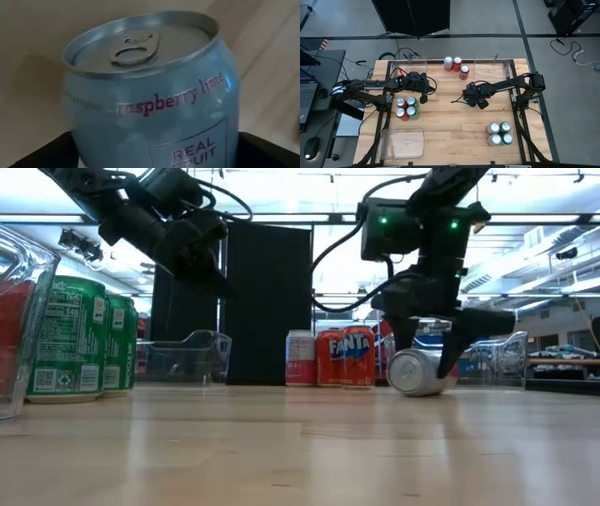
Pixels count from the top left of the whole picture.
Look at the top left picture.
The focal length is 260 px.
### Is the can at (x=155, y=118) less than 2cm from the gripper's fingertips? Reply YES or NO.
NO

